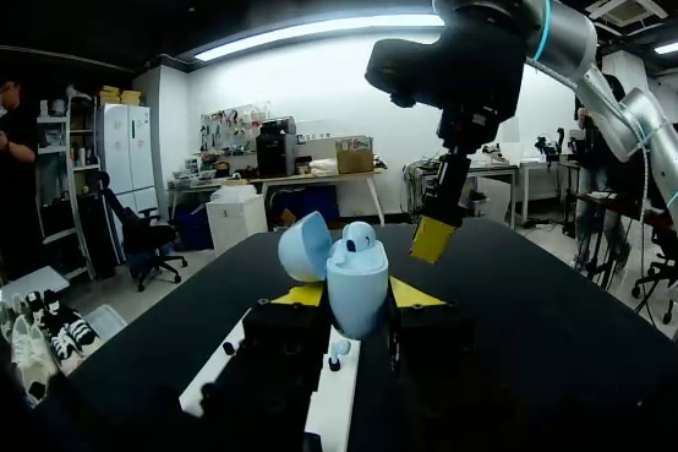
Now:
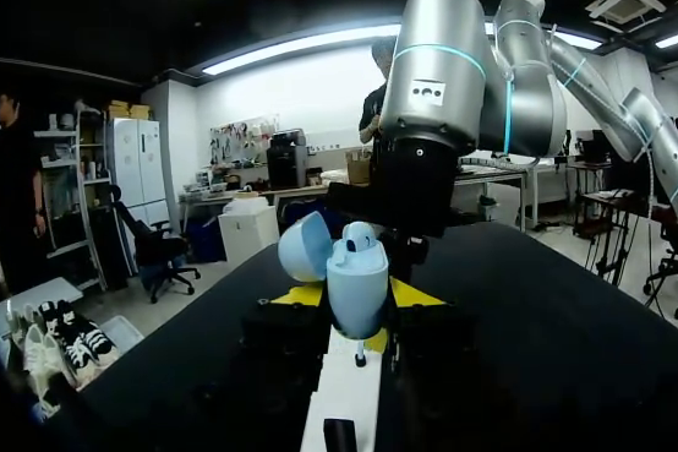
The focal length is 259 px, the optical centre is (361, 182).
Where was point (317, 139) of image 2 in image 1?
[308, 127]
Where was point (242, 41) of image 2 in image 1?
[237, 27]
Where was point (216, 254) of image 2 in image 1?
[203, 242]
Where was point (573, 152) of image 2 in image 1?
[565, 151]
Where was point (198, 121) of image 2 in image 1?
[189, 108]
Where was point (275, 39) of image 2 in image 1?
[270, 26]
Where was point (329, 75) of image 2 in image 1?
[322, 63]
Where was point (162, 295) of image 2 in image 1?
[148, 283]
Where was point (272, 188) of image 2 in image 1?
[260, 175]
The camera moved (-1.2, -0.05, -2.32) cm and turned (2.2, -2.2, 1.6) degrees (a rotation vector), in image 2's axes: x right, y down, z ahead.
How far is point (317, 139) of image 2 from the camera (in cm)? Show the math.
In image 1: (308, 127)
Lens distortion: small
Corrected for the turn = (308, 127) rotated by (-2.2, 2.2, -1.6) degrees = (317, 139)
Shift in x = 317 − 317 = 0 px, too small to triangulate
Depth ≈ 318.9 cm
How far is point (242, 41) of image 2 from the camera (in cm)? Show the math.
In image 1: (237, 27)
Lens distortion: too large to triangulate
Depth ≈ 276.1 cm
